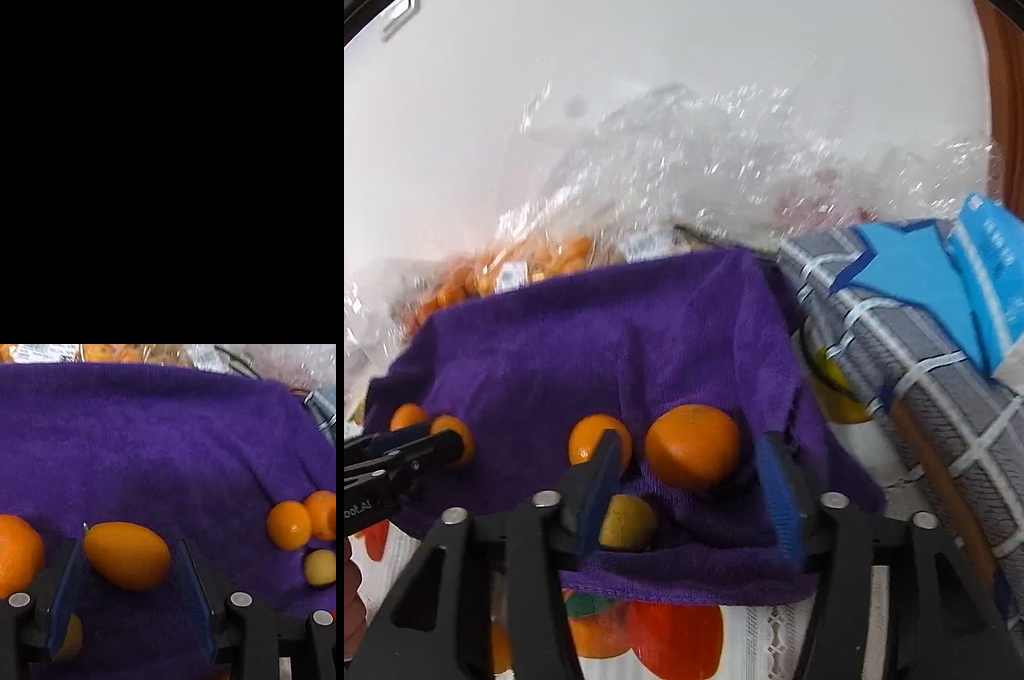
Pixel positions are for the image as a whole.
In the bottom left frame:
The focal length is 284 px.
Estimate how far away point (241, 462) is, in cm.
21.8
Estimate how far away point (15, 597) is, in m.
0.073
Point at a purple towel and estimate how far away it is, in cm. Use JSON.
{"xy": [116, 440], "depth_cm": 20.4}
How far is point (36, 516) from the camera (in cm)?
15.4
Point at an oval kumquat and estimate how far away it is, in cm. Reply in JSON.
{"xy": [127, 555], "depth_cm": 12.6}
